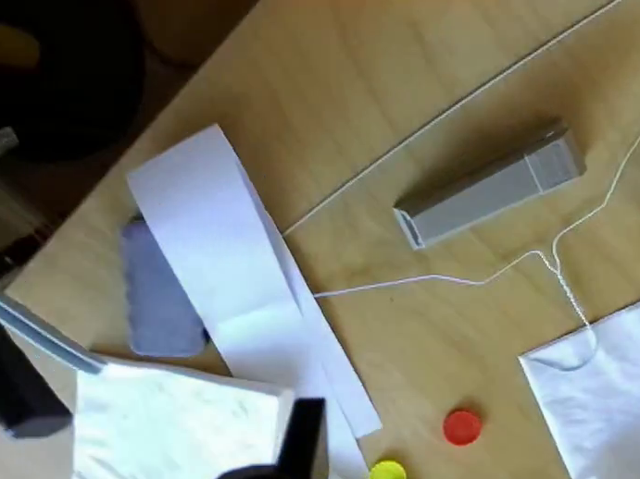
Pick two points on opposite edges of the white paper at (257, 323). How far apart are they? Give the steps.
Real size ≈ 8.6 cm
Edge pixels: (216, 346), (311, 294)
Apparent size = √((311 − 216)² + (346 − 294)²) = 108 px
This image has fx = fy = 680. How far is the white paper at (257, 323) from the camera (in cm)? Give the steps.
Depth = focal length × real size / apparent size = 680 × 8.6 / 108 = 54.1 cm
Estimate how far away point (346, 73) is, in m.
0.486
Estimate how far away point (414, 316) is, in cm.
54.0
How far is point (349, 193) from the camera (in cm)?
51.1
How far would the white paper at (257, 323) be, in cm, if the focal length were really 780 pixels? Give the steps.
Depth = focal length × real size / apparent size = 780 × 8.6 / 108 = 62.1 cm
